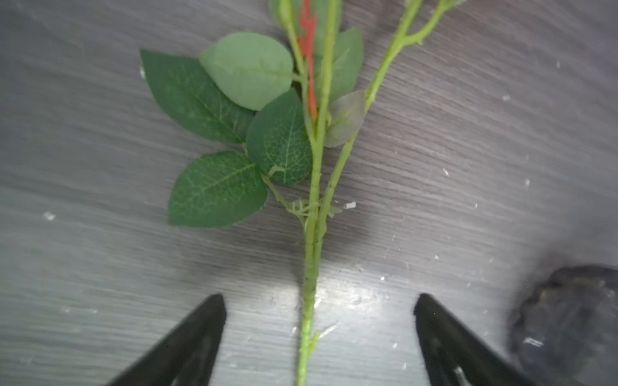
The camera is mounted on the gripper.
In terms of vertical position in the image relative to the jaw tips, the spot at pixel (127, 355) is further down.
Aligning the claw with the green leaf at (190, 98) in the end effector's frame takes 5.2 cm left and 7.7 cm up.
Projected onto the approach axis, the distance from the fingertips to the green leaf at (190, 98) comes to 3.5 cm.
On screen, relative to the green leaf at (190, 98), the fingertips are lower.
